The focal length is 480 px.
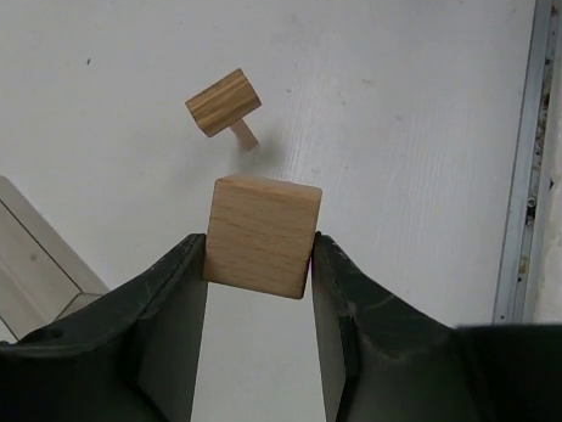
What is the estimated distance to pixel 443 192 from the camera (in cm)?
47.0

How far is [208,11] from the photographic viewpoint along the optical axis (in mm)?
571

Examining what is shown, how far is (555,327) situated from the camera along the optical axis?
0.034 metres

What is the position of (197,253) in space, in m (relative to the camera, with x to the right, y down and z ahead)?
(-0.023, 0.011, 0.129)

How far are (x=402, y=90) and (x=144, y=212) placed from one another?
0.310 meters

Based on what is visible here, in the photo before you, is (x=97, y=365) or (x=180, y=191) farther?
(x=180, y=191)

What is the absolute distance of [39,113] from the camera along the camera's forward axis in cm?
58.8

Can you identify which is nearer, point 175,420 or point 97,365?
point 97,365

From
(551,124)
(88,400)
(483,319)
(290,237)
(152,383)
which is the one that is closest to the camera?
(88,400)

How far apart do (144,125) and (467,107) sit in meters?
0.359

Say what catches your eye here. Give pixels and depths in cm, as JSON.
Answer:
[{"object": "tan wood block", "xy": [262, 235], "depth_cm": 13.3}]

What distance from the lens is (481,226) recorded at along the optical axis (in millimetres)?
455

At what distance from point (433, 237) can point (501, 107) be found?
151mm

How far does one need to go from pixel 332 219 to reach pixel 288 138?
0.334ft

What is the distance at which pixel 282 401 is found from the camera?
0.456 meters

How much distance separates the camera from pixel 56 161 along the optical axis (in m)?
0.567

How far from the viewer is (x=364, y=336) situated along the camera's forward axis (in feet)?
0.236

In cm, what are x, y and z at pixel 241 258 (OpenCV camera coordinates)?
(-1.1, 1.3, 13.5)
